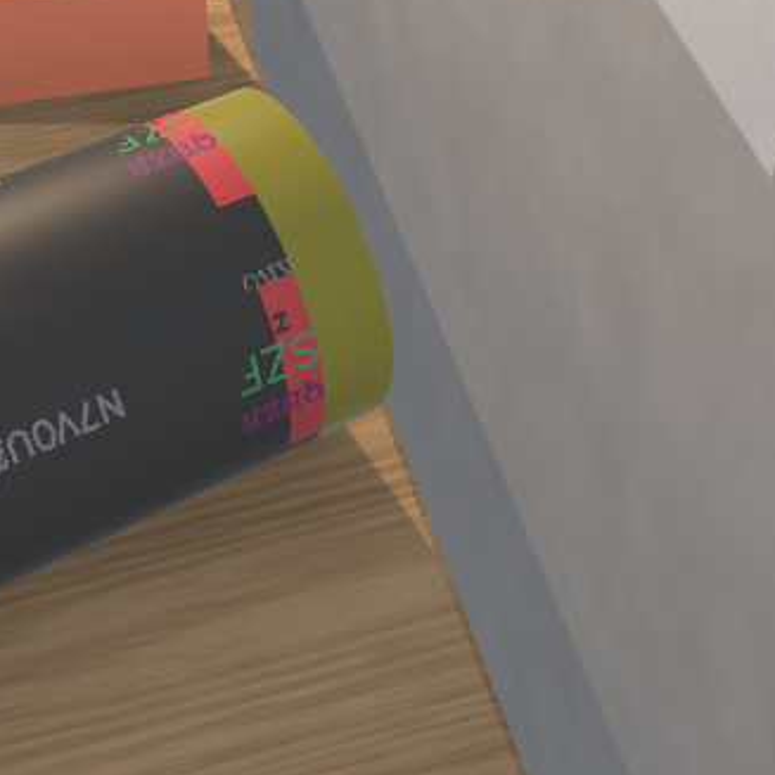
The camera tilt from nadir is 36 degrees.
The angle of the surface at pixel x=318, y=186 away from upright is 71 degrees.
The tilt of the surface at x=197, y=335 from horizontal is 45 degrees.
